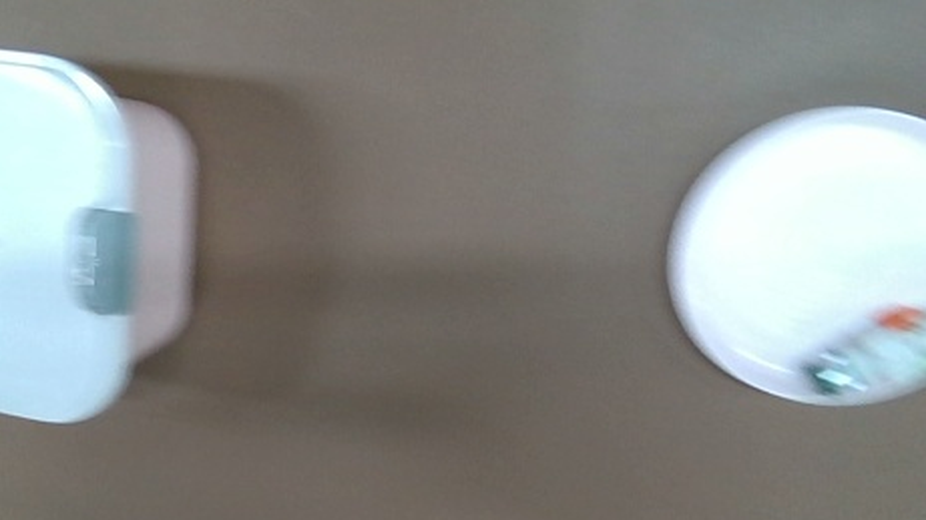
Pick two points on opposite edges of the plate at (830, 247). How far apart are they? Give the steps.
Physical span ≈ 18.5 cm
Opposite edges: (831, 109), (831, 404)
Span in the image = 404 - 109 = 295 px
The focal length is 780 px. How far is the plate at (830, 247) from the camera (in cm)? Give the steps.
Depth = focal length × physical span / span in the image = 780 × 18.5 / 295 = 48.9 cm
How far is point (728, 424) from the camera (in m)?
0.54
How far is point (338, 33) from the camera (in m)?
0.56
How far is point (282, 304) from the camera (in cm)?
62.1
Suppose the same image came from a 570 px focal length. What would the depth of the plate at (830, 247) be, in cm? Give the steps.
Depth = focal length × physical span / span in the image = 570 × 18.5 / 295 = 35.7 cm
